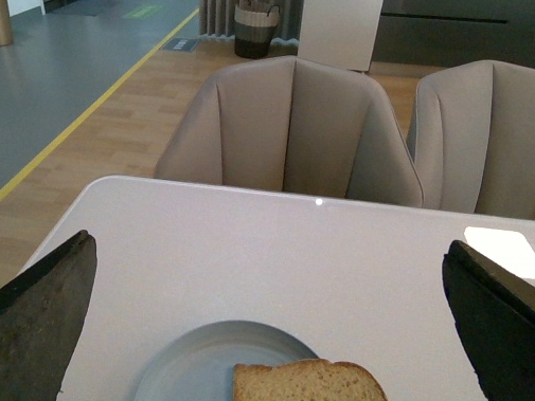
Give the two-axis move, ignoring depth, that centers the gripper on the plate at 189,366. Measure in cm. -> left: 5 cm, down: 34 cm
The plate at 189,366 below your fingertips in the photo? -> yes
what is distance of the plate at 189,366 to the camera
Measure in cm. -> about 44 cm
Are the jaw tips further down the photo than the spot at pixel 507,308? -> no
